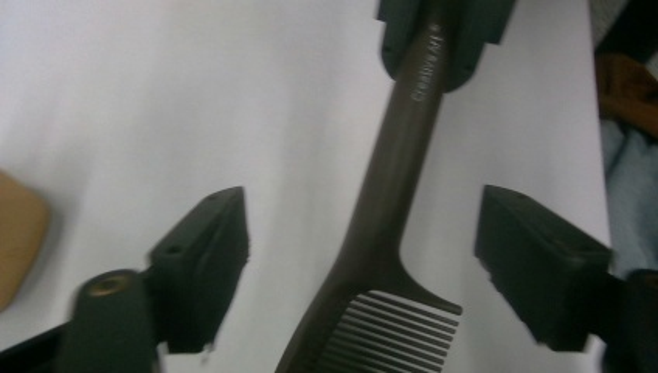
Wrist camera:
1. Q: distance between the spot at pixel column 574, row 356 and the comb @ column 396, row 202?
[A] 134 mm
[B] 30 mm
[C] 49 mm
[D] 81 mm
[A]
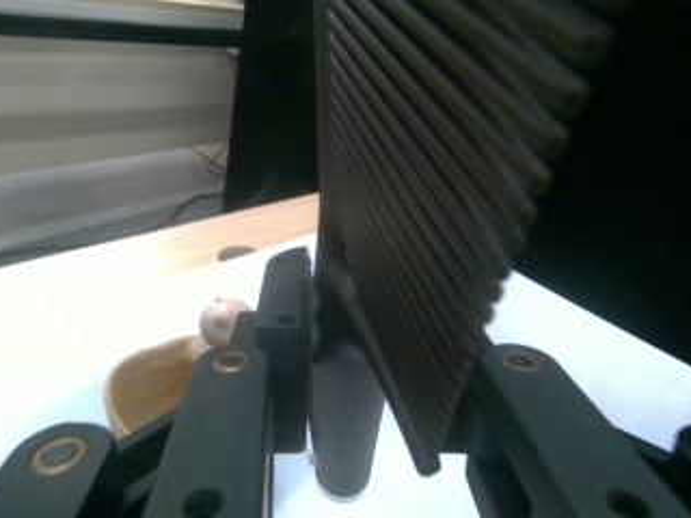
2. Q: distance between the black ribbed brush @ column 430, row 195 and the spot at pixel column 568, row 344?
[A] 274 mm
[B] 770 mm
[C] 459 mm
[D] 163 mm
[C]
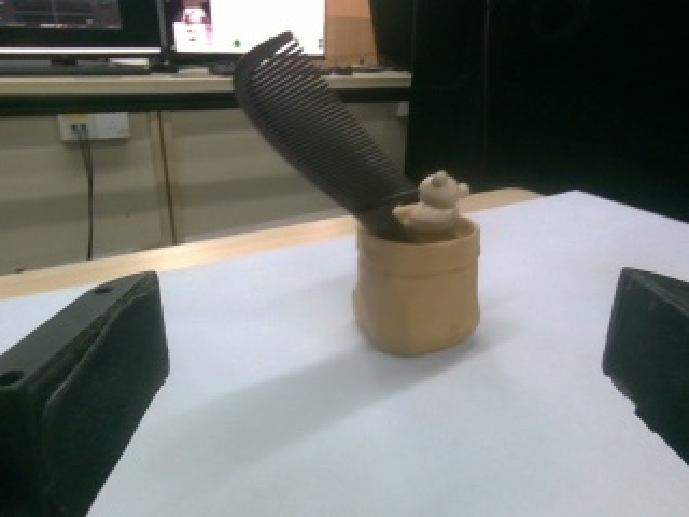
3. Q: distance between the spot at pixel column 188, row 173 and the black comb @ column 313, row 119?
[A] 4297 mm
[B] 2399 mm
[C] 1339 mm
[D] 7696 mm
[C]
